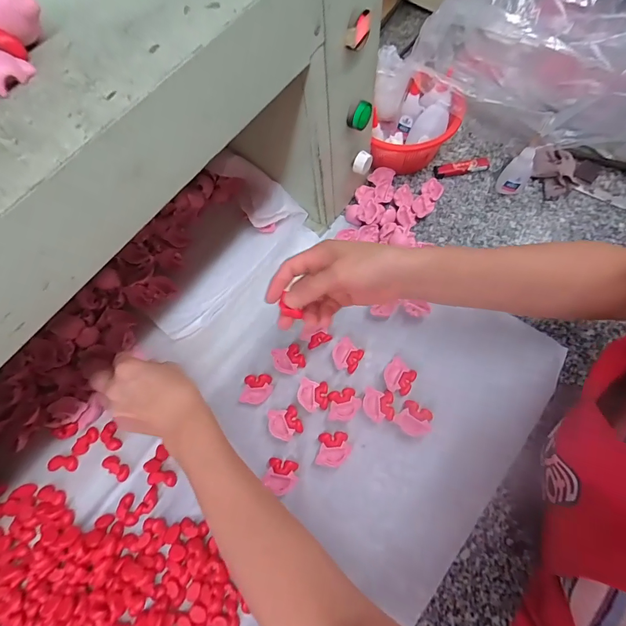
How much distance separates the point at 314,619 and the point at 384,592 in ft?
0.390

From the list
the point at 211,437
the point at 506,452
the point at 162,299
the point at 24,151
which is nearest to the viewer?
the point at 24,151

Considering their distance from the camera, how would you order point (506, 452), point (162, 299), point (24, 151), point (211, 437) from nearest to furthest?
point (24, 151) → point (211, 437) → point (506, 452) → point (162, 299)

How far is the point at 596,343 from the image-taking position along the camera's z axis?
39.0 cm

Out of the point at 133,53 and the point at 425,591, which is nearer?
the point at 133,53

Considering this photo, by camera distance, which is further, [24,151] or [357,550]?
[357,550]

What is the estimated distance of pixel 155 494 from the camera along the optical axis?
368mm

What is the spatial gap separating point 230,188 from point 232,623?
1.615ft

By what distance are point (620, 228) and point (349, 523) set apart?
0.495m

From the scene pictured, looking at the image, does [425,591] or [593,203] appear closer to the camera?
[425,591]

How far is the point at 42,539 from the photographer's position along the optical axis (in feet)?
1.083

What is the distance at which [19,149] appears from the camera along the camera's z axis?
170 millimetres

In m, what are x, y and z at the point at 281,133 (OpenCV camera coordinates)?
(-0.037, -0.209, 0.397)

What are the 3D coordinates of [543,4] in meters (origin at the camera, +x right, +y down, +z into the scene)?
(0.262, -0.350, 0.387)

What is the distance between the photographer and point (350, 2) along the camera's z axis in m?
0.272

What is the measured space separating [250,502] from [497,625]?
250 millimetres

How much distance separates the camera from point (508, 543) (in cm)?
32.7

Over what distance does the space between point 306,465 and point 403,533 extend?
0.113m

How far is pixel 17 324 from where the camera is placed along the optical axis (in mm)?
186

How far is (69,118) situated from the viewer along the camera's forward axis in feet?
0.575

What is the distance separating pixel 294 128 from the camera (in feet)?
1.280

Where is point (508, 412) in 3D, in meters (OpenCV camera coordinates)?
(0.213, 0.108, 0.371)

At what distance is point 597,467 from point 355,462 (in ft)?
0.689
